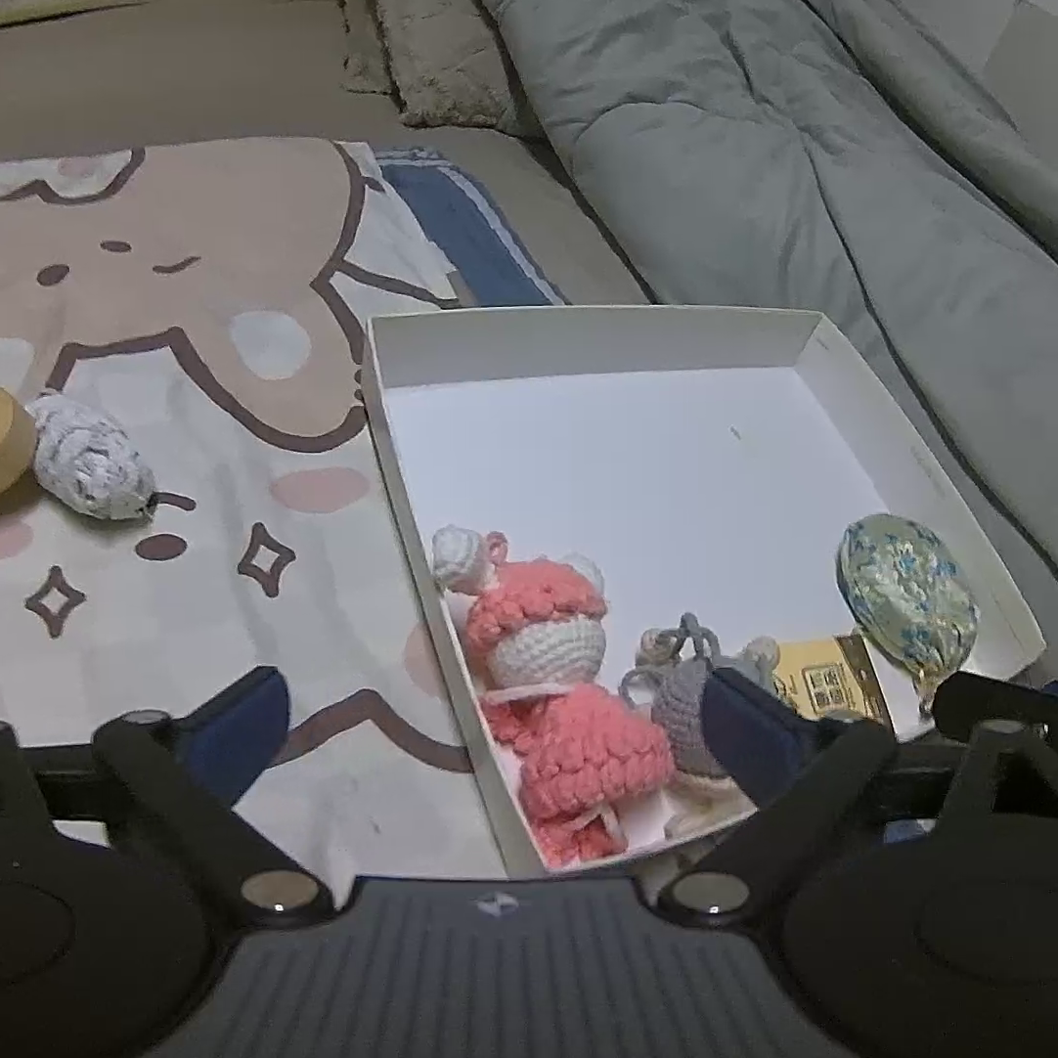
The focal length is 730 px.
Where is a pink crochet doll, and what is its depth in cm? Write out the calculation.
Pixel: (556, 676)
Edge pixels: (482, 710), (602, 662)
Apparent span = √((602 - 482)² + (710 - 662)²) = 129 px
Real span ≈ 4.9 cm
Depth = focal length · real span / apparent span = 730 · 4.9 / 129 = 27.7 cm
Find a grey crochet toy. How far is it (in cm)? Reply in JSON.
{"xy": [679, 705], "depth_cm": 26.2}
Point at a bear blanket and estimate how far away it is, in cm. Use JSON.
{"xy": [155, 285], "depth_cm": 40.9}
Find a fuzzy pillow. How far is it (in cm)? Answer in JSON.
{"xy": [419, 30], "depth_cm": 67.3}
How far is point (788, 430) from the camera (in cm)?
44.4
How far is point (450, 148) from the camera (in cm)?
67.0
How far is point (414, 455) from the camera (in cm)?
36.3
